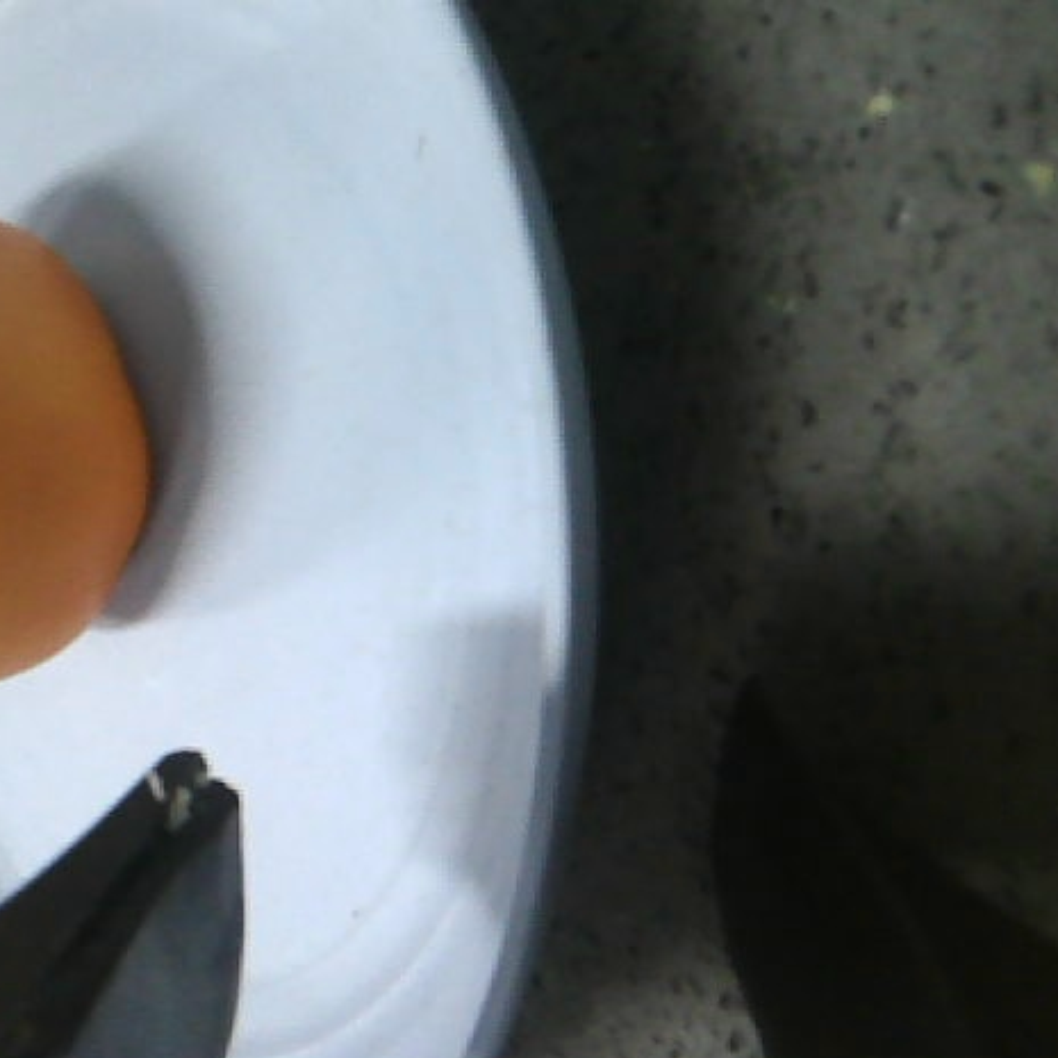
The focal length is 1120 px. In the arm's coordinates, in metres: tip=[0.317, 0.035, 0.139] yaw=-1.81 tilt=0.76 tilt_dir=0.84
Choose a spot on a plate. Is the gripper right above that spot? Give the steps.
Plate: at (385, 453)
Spot straight below the gripper: (611, 775)
Offset right in the picture ≈ -0.031 m
Offset up in the picture ≈ 0.041 m
Picture right, in the arm's axes = (cos(yaw), sin(yaw)) = (cos(-1.81), sin(-1.81)) = (-0.237, -0.972)
Picture up, in the arm's axes = (-sin(yaw), cos(yaw)) = (0.972, -0.237)
Move = offset right * picture right + offset up * picture up = -0.031 * (-0.237, -0.972) + 0.041 * (0.972, -0.237) = (0.047, 0.020) m
Target = tip + move = (0.317, 0.035) + (0.047, 0.020) = (0.364, 0.055) m
Length of the move = sqrt(0.047^2 + 0.020^2) = 0.051 m
Lined up (within 0.02 m)? 0.051 >= 0.02, so no
